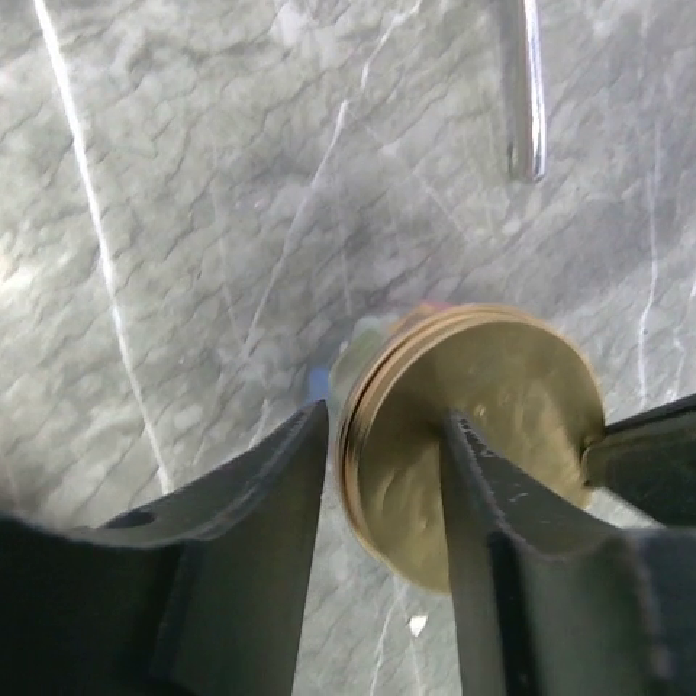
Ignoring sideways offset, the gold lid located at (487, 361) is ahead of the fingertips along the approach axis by 0.015 meters.
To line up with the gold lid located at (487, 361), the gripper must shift right.
